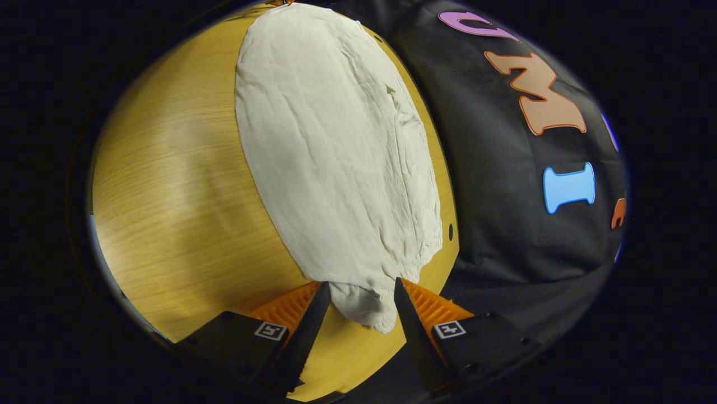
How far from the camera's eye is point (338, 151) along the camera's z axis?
0.152 meters

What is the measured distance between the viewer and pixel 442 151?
0.560 m

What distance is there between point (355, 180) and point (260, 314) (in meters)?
0.144

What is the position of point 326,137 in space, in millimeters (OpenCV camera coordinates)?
(-29, -67, 143)

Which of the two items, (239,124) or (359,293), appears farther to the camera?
(359,293)

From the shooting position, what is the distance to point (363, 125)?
7.26 inches

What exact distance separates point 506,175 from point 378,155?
0.499 meters

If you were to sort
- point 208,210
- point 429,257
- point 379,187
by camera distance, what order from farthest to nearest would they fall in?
point 429,257
point 379,187
point 208,210

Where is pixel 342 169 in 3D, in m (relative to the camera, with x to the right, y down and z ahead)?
(-0.015, -0.037, 0.154)

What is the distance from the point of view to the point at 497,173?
43.8 centimetres

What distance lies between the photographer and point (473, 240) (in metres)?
0.589

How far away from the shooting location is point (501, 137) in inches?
15.06

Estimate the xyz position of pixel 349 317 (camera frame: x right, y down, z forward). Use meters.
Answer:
(-0.009, 0.114, 0.133)

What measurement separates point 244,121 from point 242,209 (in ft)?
0.224

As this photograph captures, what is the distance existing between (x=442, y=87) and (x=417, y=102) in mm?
156

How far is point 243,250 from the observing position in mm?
89

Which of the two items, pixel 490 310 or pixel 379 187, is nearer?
pixel 379 187

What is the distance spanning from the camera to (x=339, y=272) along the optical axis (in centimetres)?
13.7

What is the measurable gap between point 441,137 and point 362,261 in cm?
60.1

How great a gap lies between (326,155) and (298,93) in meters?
0.072

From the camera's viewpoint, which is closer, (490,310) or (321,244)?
(321,244)

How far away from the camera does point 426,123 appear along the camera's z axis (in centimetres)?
46.8

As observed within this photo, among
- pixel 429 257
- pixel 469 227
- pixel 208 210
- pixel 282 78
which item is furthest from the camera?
pixel 469 227
